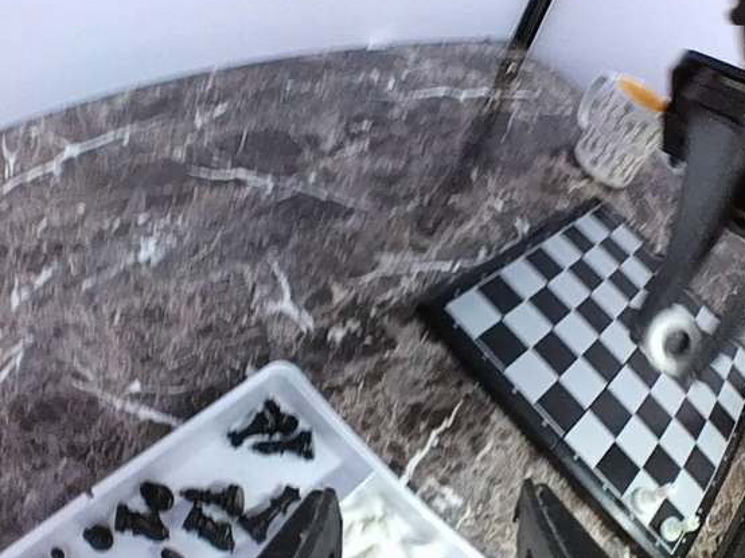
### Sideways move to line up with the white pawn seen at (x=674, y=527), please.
Right by 0.182m

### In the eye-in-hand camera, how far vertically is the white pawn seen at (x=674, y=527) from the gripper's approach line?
Down by 0.194m

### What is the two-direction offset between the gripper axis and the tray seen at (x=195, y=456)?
Left by 0.134m and down by 0.110m

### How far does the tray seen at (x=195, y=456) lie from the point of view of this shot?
0.233m

